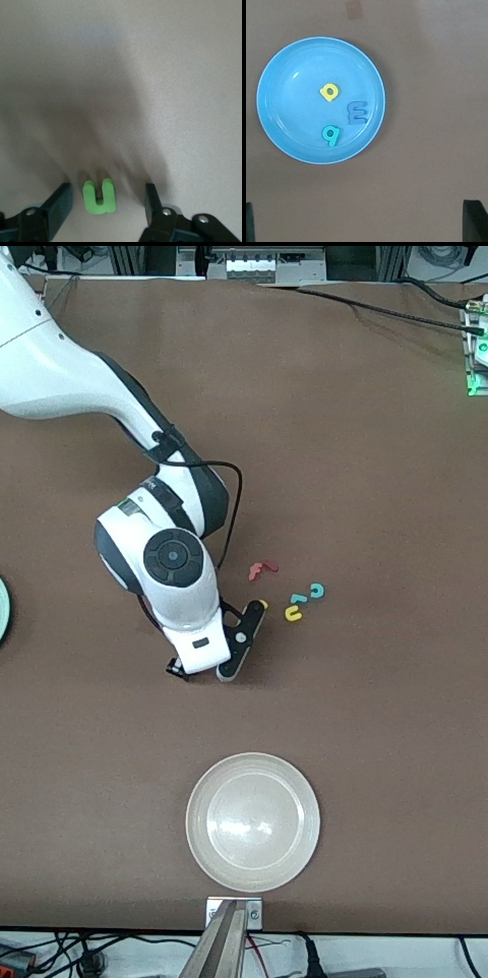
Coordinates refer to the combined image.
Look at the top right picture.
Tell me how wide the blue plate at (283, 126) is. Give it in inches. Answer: About 7.8in.
